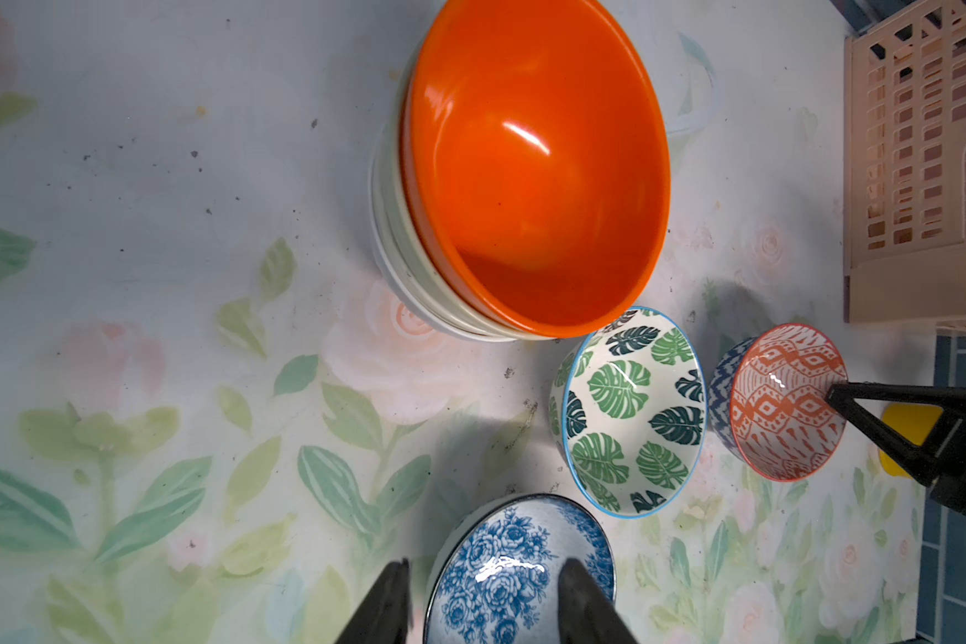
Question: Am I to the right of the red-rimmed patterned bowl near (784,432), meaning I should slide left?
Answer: nope

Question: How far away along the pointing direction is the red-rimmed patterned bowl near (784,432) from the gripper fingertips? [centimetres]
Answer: 20.5

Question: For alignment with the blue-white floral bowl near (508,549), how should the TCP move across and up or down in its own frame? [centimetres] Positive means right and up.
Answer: [+1.6, -12.6]

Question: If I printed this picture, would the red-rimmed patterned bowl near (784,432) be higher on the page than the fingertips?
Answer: yep

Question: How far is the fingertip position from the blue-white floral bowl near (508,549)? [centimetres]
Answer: 16.1

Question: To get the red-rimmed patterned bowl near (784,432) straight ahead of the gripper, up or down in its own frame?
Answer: down

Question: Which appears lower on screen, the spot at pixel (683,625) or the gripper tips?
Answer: the spot at pixel (683,625)

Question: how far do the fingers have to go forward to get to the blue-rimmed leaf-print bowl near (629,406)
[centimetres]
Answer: 17.3

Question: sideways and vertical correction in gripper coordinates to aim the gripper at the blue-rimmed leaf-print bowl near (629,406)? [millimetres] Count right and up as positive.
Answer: [+111, -74]

